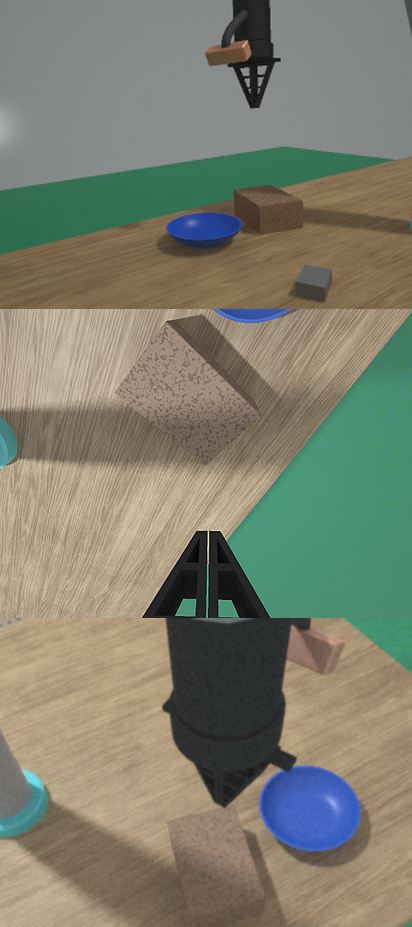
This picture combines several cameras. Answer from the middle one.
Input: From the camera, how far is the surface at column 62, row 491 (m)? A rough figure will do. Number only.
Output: 0.35
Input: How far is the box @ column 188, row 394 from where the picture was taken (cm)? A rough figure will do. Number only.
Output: 23
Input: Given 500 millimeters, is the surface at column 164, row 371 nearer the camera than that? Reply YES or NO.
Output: YES
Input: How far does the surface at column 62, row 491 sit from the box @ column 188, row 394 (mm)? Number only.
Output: 247
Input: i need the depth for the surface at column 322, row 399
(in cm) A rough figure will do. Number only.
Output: 27
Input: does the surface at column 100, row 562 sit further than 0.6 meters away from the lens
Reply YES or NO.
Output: NO
